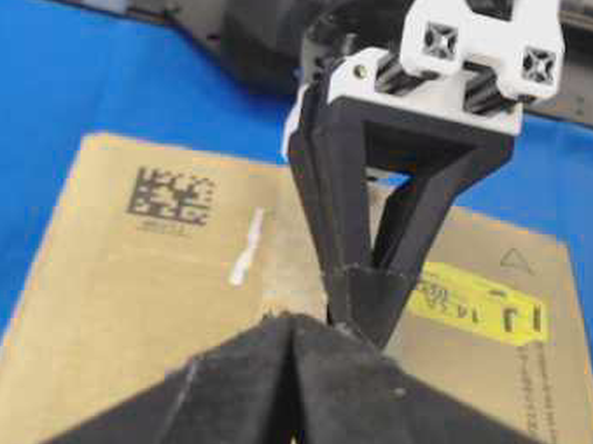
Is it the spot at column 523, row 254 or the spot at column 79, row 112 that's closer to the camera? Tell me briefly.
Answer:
The spot at column 523, row 254 is closest.
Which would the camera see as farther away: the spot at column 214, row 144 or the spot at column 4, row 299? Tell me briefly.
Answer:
The spot at column 214, row 144 lies farther out.
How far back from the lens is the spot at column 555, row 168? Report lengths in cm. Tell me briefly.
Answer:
About 74.4 cm.
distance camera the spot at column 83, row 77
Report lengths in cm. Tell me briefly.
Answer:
Roughly 69.5 cm from the viewpoint.
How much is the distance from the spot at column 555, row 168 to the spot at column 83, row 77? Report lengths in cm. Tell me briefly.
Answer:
About 30.6 cm apart.
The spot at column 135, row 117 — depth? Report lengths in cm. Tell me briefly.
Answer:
The spot at column 135, row 117 sits about 67.5 cm away.
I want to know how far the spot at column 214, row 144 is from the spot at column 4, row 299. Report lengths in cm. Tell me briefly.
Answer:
It's about 18.7 cm.
